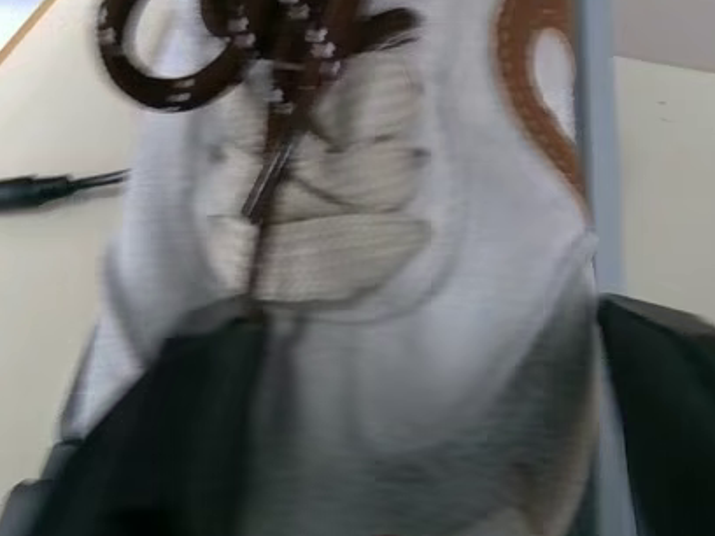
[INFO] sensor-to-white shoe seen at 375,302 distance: 0.095 metres.
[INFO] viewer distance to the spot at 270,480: 0.095 metres.
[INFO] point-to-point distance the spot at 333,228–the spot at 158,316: 0.028 metres.
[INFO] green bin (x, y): Not in the image.
